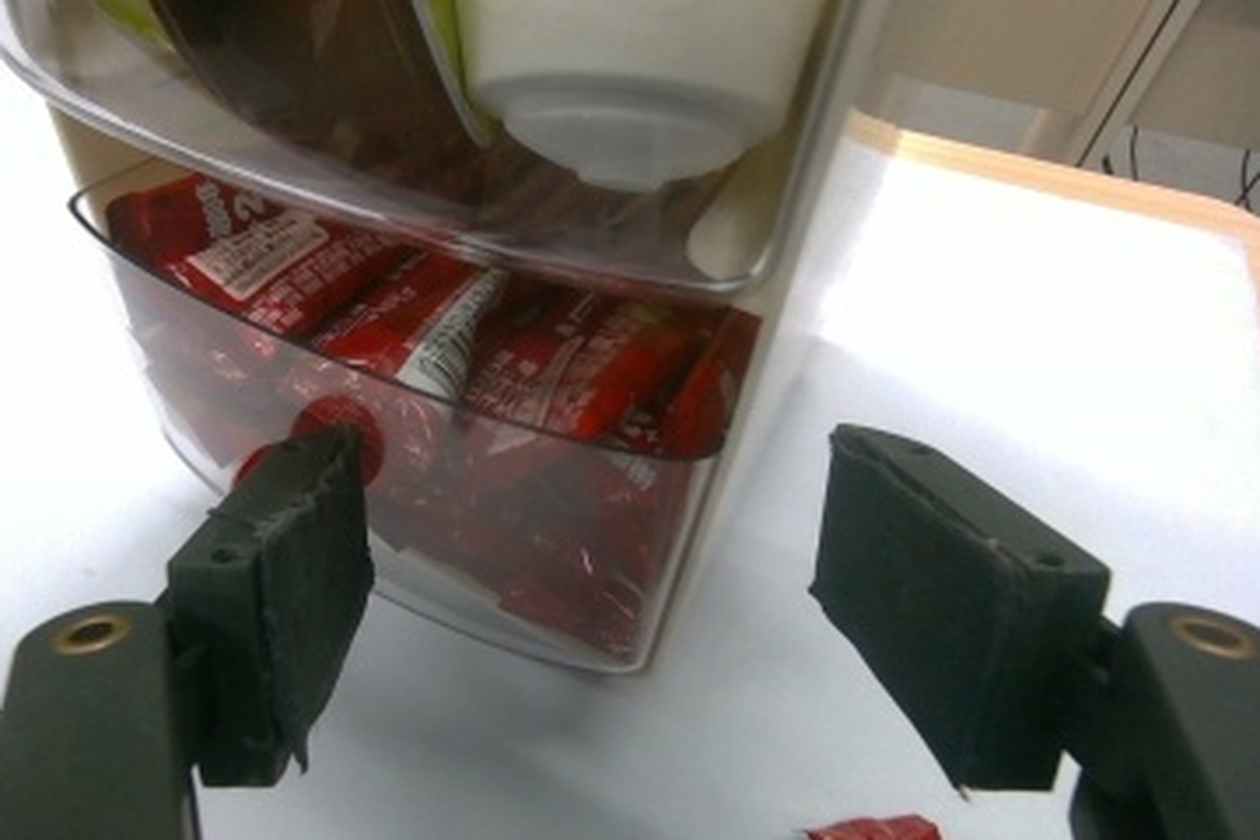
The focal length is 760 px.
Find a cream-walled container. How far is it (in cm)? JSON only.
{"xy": [642, 89], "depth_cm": 7.2}
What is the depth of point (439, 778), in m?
0.144
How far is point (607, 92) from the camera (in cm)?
7.3
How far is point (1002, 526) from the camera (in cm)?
7.2
